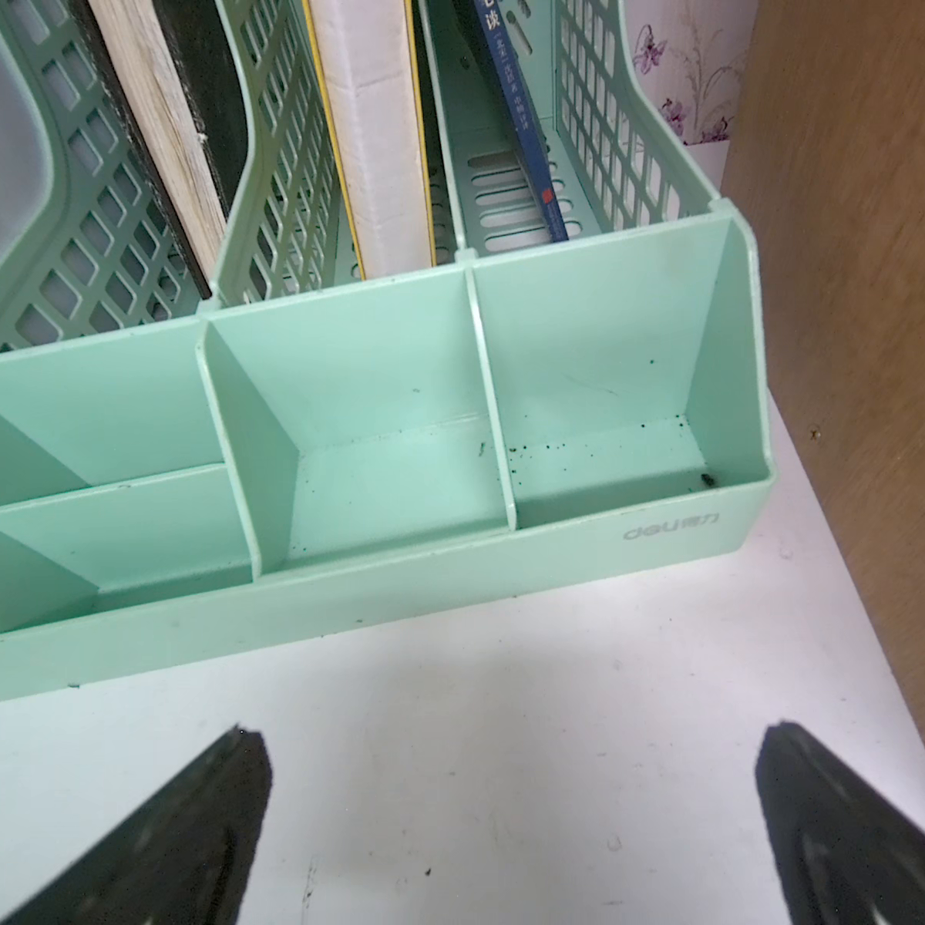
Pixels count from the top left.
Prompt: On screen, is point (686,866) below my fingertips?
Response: Yes.

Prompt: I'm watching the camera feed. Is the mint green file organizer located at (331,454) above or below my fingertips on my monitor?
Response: The mint green file organizer located at (331,454) appears above the fingertips in the image.

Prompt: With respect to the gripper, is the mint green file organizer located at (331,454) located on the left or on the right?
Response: Left, I think.

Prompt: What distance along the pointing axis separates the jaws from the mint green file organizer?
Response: The mint green file organizer is 0.117 m ahead.

